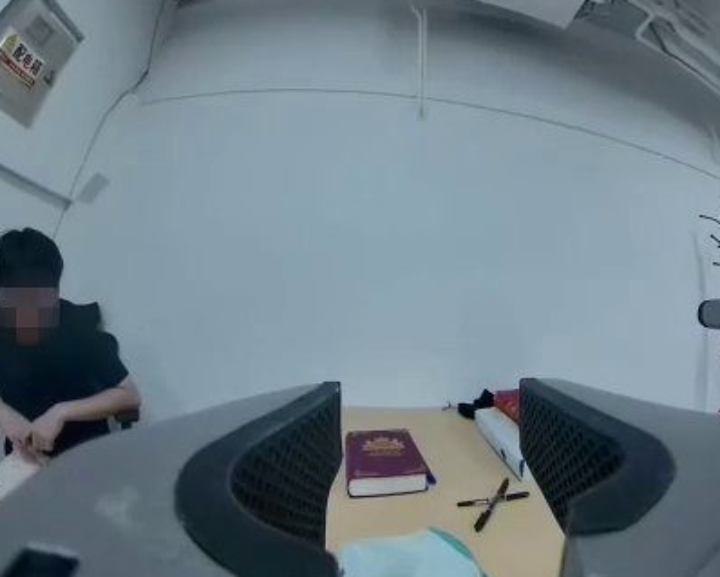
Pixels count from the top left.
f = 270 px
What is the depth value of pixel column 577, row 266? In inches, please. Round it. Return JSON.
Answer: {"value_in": 37}
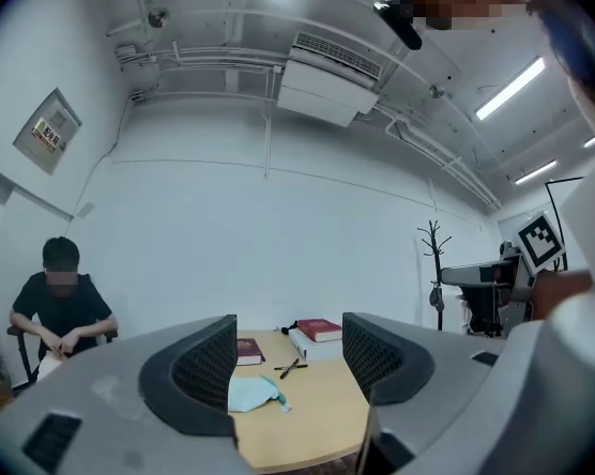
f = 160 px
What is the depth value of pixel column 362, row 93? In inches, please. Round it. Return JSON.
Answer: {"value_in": 48}
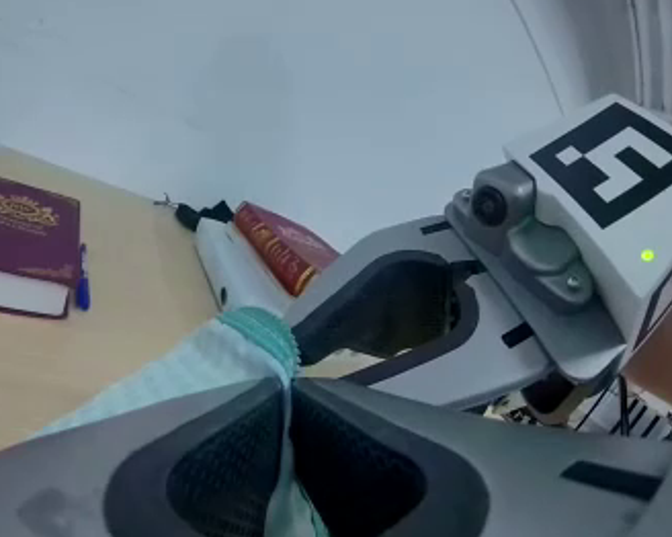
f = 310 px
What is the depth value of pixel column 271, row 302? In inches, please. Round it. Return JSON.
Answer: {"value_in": 15}
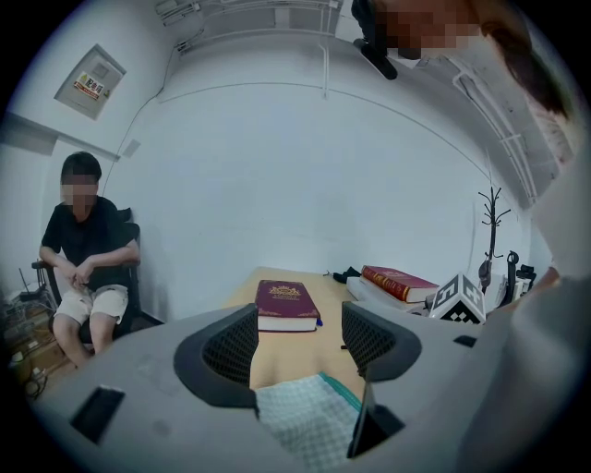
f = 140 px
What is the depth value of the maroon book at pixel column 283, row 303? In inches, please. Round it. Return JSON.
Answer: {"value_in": 14}
